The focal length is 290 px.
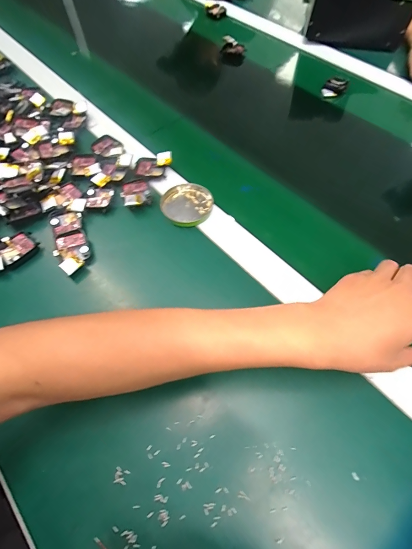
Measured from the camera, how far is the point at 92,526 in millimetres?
232

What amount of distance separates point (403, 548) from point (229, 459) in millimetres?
145

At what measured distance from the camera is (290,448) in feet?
0.824

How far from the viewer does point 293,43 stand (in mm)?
602

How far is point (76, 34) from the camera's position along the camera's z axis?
1235 millimetres

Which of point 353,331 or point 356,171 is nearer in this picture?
point 353,331

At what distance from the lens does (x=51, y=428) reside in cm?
26.8

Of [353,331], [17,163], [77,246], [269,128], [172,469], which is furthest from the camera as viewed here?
[269,128]

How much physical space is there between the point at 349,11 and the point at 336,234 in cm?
40.6

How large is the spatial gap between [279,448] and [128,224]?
0.287 m

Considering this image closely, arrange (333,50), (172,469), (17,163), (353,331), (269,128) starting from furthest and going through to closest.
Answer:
1. (269,128)
2. (333,50)
3. (17,163)
4. (172,469)
5. (353,331)

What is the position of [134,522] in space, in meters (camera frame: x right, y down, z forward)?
(-0.057, 0.197, 0.232)

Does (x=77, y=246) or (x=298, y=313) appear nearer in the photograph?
(x=298, y=313)

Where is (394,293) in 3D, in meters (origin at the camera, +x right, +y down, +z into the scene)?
(0.158, 0.016, 0.244)

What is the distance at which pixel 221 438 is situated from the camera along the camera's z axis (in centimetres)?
25.6

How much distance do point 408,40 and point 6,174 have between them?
0.729 meters

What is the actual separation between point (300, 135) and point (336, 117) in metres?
0.087

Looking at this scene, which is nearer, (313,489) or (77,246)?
(313,489)

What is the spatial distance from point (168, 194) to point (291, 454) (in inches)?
12.48

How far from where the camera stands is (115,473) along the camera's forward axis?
246 millimetres

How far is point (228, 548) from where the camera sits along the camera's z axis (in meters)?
0.223

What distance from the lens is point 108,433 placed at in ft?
0.865

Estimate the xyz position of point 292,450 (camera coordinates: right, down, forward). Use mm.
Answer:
(74, 152, 250)
